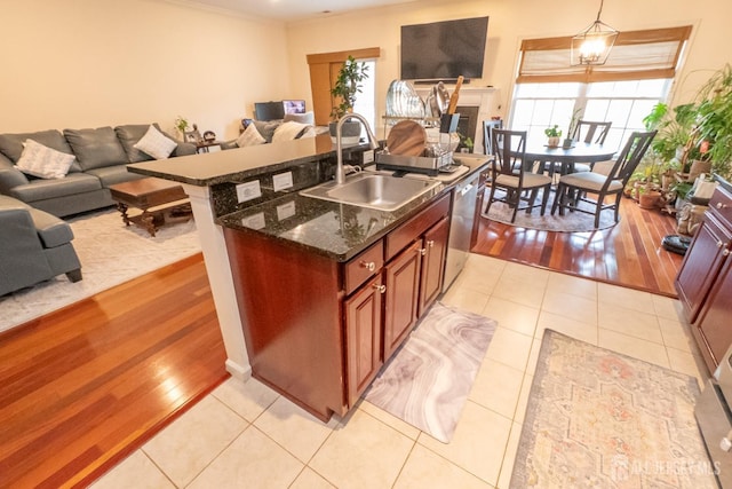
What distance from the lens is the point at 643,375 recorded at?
5.22 feet

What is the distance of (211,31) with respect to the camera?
522 cm

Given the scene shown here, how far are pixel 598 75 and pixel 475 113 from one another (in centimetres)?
156

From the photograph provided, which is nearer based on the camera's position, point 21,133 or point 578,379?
point 578,379

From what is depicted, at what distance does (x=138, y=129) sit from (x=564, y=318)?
5.34 m

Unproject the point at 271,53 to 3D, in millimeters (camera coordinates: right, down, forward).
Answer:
(-1868, -3780, 6266)

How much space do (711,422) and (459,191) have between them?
143 centimetres

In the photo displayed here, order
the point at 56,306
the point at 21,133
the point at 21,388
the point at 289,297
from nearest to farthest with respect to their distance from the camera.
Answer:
the point at 289,297 < the point at 21,388 < the point at 56,306 < the point at 21,133

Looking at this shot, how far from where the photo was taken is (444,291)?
2188 mm

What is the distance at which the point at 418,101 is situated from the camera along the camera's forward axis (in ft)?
7.03

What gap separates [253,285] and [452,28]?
197 inches

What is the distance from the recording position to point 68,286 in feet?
7.56

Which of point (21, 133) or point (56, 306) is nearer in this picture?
point (56, 306)

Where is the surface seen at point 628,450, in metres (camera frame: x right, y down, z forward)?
(1.03, 0.81, 1.25)

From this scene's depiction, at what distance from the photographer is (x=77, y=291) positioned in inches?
88.7

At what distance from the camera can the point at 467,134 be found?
5.06 meters

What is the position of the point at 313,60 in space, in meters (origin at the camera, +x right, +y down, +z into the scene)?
(-1.02, -3.59, 6.18)

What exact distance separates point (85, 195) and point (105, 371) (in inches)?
110

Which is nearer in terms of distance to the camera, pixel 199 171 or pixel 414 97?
pixel 199 171

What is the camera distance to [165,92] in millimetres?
4871

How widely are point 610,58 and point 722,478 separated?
15.4ft

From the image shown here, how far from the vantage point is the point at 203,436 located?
1309mm

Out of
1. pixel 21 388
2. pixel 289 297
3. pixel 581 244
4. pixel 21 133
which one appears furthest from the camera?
pixel 21 133
